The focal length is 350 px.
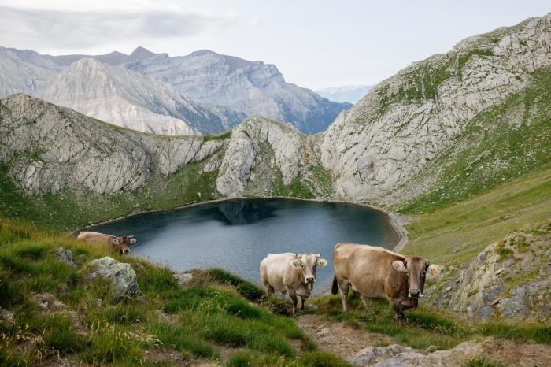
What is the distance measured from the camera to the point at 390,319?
45.9 ft

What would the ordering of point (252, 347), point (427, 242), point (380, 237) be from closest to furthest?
point (252, 347), point (427, 242), point (380, 237)

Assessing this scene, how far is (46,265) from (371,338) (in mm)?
10538

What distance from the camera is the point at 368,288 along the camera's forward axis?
51.6 ft

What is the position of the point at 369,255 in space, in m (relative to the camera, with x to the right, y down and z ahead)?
(4.39, 3.36, 16.31)

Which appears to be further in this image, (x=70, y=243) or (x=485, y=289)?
(x=485, y=289)

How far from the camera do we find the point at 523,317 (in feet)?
48.6

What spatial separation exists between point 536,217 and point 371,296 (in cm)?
3938

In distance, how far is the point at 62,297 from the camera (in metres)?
9.11

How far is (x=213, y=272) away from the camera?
17.3 metres

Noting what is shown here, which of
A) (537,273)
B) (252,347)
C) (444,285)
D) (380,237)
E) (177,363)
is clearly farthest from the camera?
(380,237)

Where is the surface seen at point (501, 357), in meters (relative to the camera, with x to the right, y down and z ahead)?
(5.59, 4.30, 8.67)

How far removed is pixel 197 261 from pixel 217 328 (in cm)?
6634

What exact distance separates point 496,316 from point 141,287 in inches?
622

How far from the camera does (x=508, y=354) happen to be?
8.94 meters

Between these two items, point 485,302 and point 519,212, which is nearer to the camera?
point 485,302

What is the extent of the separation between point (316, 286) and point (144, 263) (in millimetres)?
42236

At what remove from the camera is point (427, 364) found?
8.38 metres

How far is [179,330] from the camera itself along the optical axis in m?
8.30

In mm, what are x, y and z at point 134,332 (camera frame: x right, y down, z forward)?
(-3175, 3371, 7906)

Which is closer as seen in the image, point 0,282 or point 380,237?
point 0,282

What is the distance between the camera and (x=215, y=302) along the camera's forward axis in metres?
11.0

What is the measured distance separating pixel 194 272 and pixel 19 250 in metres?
7.85
